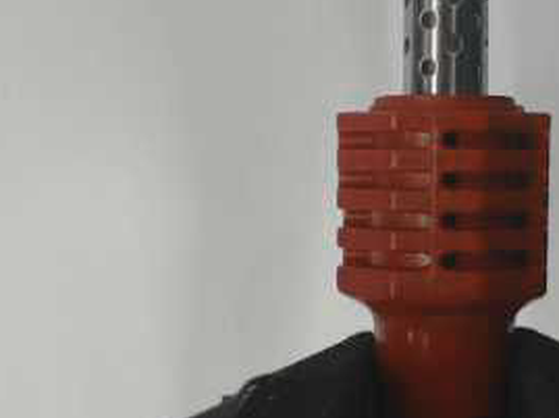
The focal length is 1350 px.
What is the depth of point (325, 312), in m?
0.216
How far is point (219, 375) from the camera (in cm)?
21.8
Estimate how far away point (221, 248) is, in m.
0.210
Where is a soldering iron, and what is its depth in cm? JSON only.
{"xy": [441, 408], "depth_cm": 15.1}
